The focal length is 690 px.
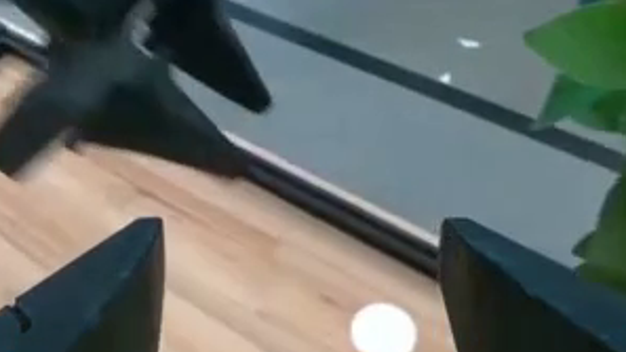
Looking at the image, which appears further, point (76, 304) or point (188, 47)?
point (188, 47)

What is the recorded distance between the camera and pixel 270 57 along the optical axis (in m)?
2.052

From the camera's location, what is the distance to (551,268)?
0.293 ft

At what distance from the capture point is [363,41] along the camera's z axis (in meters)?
2.094

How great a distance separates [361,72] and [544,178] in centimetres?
58.5

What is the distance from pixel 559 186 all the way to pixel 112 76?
5.322 ft

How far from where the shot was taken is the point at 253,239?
62.2 cm

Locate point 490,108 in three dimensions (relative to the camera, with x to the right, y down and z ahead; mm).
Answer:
(473, -185, 1896)

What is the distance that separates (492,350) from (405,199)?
1.626 m

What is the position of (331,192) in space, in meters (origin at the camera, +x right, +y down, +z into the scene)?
(0.016, 0.015, 0.637)

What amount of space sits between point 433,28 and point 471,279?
2.102m

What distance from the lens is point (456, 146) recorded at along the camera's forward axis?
1.809 m

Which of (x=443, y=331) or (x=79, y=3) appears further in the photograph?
(x=443, y=331)

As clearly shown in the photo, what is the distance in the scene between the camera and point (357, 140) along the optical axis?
1.832 metres

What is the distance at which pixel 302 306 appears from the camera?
1.901 ft

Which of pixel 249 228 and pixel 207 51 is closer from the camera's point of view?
pixel 207 51

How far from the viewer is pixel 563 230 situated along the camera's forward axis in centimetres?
164.3

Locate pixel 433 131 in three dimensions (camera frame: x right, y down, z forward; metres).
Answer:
(0.313, -0.120, 1.849)

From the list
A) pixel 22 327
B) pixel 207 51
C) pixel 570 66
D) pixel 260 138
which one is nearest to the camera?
pixel 22 327

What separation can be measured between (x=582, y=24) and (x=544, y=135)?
1.755m

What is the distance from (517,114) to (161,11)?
1663 mm

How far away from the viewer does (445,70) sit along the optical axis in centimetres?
199.8

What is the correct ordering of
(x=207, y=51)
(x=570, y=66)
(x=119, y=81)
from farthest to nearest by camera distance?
(x=207, y=51)
(x=119, y=81)
(x=570, y=66)
